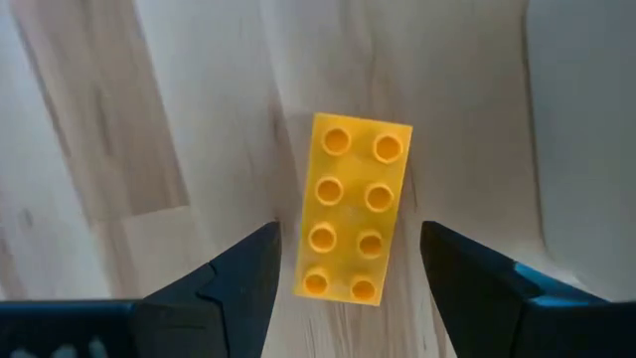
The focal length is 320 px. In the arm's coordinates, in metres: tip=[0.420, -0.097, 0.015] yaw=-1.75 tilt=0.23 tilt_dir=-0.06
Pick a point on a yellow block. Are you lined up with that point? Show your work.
Yellow block: at (359, 153)
Spot straight below the gripper: (355, 234)
Offset right in the image ≈ 0.001 m
Offset up in the image ≈ 0.028 m
Image right, in the arm's axes = (cos(yaw), sin(yaw)) = (cos(-1.75), sin(-1.75)) = (-0.178, -0.984)
Image up, in the arm's axes = (-sin(yaw), cos(yaw)) = (0.984, -0.178)
Move = offset right × image right + offset up × image up = 0.001 × (-0.178, -0.984) + 0.028 × (0.984, -0.178) = (0.027, -0.006) m
New position = tip + move = (0.420, -0.097) + (0.027, -0.006) = (0.447, -0.103) m
Distance to move = √(0.027² + (-0.006)²) = 0.028 m
Lined up (within 0.02 m)? 0.028 ≥ 0.02, so no
